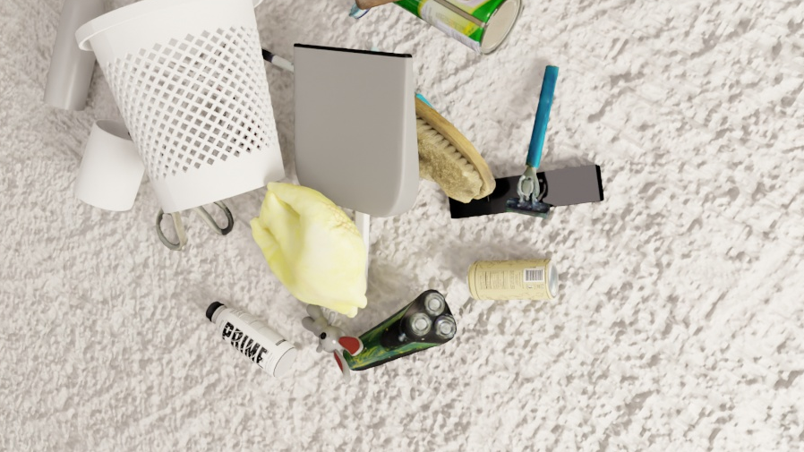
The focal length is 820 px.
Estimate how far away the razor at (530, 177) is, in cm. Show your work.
Opposite edges: (558, 68), (516, 213)
Actual span parallel to the image plane ≈ 14.1 cm
Span in pixels = √((558 - 516)² + (213 - 68)²) = 151 px
Depth = focal length × actual span / span in pixels = 820 × 14.1 / 151 = 76.6 cm
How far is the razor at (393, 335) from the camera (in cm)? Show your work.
Opposite edges: (344, 359), (450, 309)
Actual span parallel to the image plane ≈ 11.9 cm
Span in pixels = √((450 - 344)² + (359 - 309)²) = 117 px
Depth = focal length × actual span / span in pixels = 820 × 11.9 / 117 = 83.4 cm
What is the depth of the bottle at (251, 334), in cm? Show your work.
Opposite edges: (208, 305), (291, 367)
Actual span parallel to the image plane ≈ 11.7 cm
Span in pixels = √((291 - 208)² + (367 - 305)²) = 104 px
Depth = focal length × actual span / span in pixels = 820 × 11.7 / 104 = 92.2 cm
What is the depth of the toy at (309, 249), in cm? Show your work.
Opposite edges: (265, 196), (366, 305)
Actual span parallel to the image plane ≈ 15.4 cm
Span in pixels = √((366 - 265)² + (305 - 196)²) = 149 px
Depth = focal length × actual span / span in pixels = 820 × 15.4 / 149 = 84.8 cm
